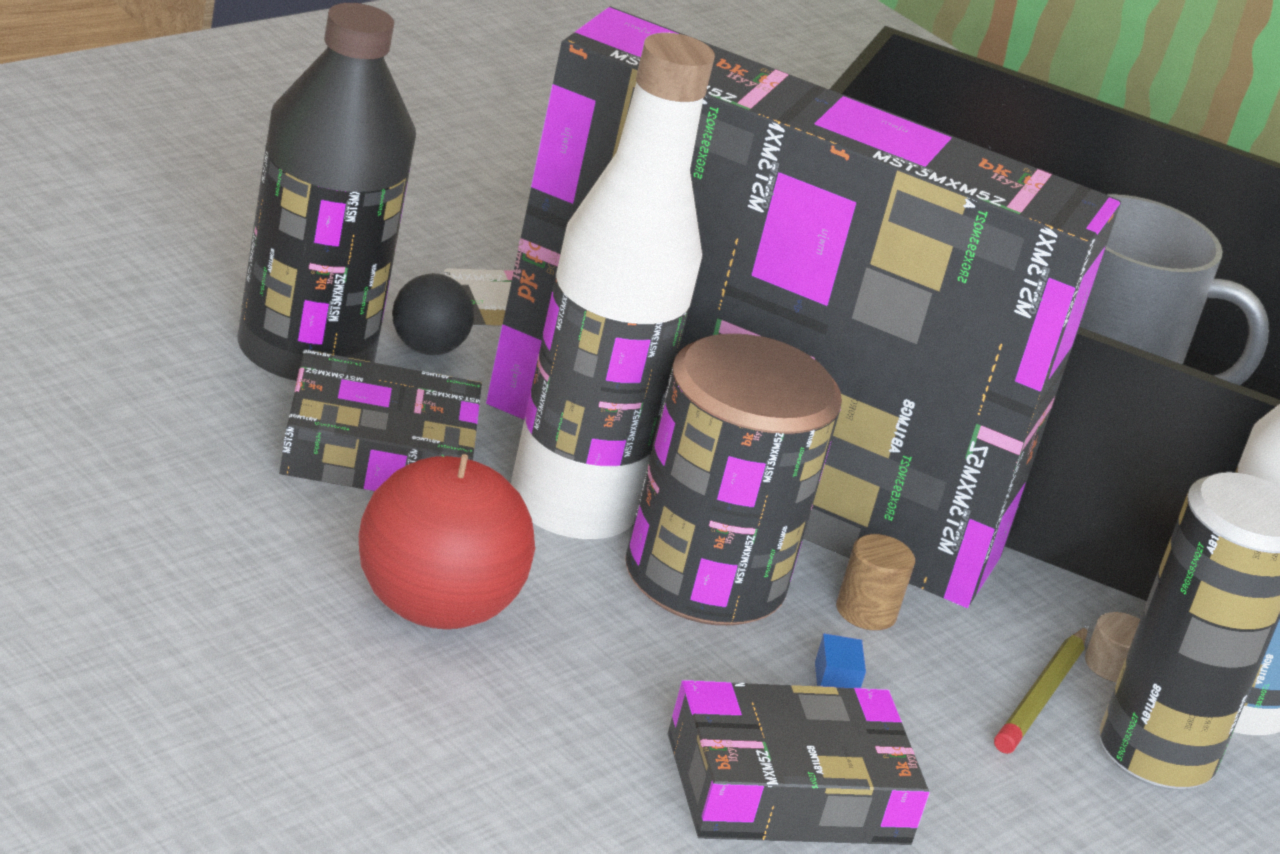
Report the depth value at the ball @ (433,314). 4.4 feet
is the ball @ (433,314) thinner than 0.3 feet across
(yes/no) yes
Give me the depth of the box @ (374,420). 4.1 feet
